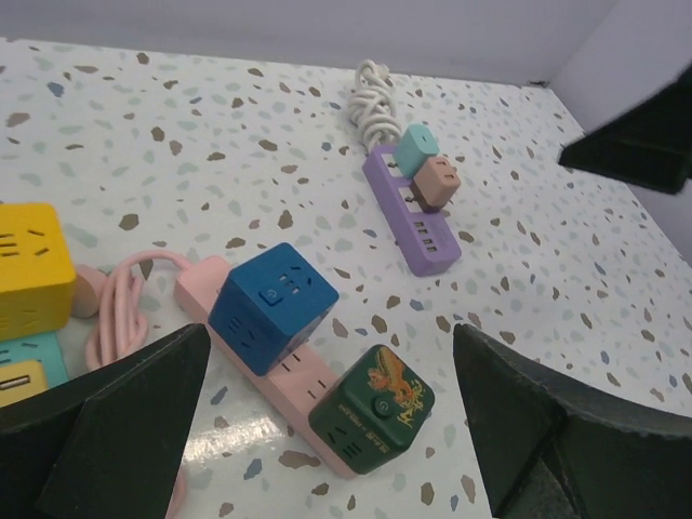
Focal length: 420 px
If I'm looking through this camera, how far away is pixel (517, 20)?
Approx. 0.678 metres
How do the pink power strip at (287, 381) and pixel (590, 338) compare, which is closer to the camera?
The pink power strip at (287, 381)
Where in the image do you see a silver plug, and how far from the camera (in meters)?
Silver plug not found
